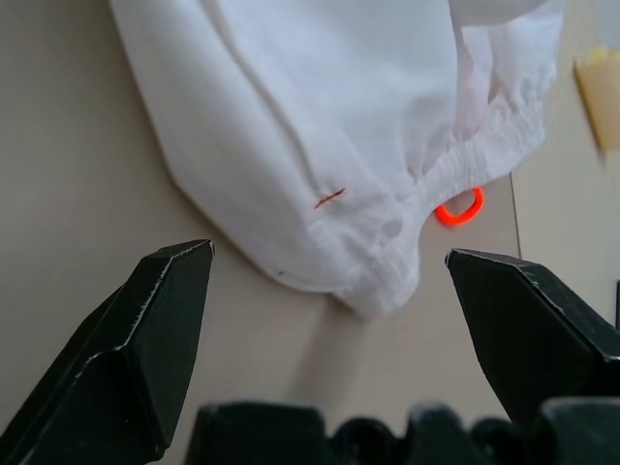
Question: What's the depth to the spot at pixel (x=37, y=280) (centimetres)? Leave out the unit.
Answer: 9.2

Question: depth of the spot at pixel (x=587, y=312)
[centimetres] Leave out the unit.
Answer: 6.2

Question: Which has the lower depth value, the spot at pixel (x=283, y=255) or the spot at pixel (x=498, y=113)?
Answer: spot at pixel (x=283, y=255)

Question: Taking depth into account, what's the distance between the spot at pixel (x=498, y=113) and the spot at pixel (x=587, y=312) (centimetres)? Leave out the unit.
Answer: 20.0

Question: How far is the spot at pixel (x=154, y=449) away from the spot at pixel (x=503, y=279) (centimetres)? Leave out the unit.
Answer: 7.2

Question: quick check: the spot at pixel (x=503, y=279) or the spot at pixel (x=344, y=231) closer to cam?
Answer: spot at pixel (x=503, y=279)

